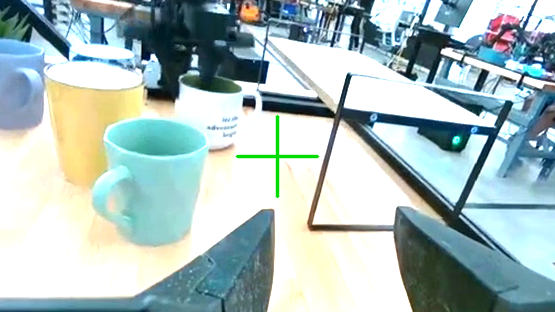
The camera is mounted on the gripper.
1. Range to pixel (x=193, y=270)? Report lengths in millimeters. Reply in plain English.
From the lens, pixel (x=193, y=270) is about 69 mm away.
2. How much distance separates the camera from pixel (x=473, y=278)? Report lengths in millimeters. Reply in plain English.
From the look of it, pixel (x=473, y=278) is 62 mm from the camera.
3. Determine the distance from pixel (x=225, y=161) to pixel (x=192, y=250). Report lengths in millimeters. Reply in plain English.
The Euclidean distance from pixel (x=225, y=161) to pixel (x=192, y=250) measures 190 mm.
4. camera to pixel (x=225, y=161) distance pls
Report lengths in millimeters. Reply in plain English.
The camera depth at pixel (x=225, y=161) is 503 mm.
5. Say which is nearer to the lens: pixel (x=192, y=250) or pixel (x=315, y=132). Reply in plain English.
Weighing pixel (x=192, y=250) against pixel (x=315, y=132) for camera distance, the nearer is pixel (x=192, y=250).
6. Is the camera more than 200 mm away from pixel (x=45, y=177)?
yes
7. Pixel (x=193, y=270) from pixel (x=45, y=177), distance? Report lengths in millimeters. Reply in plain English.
Pixel (x=193, y=270) and pixel (x=45, y=177) are 392 mm apart.
